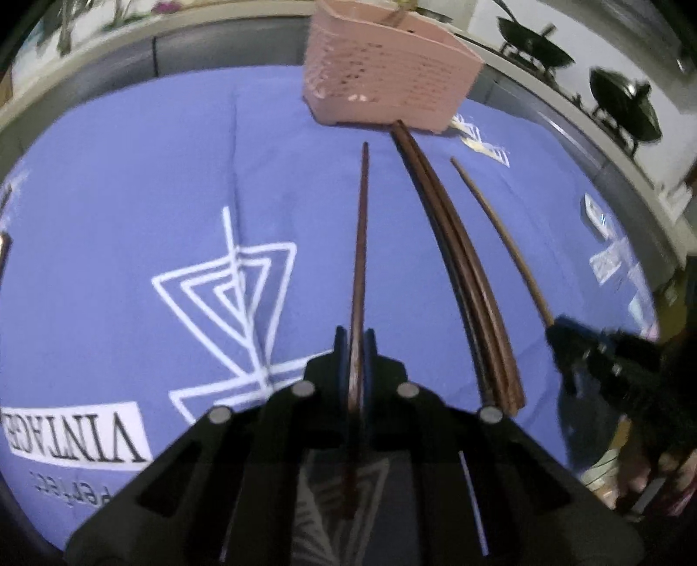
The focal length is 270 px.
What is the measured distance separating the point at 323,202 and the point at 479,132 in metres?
0.294

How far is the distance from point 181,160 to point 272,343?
0.512 ft

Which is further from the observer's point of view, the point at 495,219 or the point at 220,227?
the point at 495,219

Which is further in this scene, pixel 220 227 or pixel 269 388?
pixel 220 227

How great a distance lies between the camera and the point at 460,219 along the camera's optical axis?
0.181 m

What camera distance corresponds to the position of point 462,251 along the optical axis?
0.547ft

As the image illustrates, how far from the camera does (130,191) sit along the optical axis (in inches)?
5.37

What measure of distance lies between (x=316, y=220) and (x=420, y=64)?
0.176 metres

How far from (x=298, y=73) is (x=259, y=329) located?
0.359 m

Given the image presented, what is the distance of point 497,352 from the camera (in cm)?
13.6

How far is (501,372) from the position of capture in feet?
0.428

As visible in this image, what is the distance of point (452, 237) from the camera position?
0.555 feet

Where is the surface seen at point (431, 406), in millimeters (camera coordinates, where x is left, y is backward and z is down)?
(-23, -72, 39)

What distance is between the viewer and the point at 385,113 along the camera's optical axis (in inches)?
8.79

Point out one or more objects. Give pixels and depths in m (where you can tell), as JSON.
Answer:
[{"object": "purple cloth", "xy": [130, 173]}, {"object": "pink basket", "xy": [387, 87], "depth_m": 0.196}, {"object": "dark chopstick", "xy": [360, 243], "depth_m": 0.159}]

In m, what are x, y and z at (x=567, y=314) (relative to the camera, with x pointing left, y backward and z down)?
(-0.188, -0.179, 0.033)

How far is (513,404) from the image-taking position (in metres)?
0.121
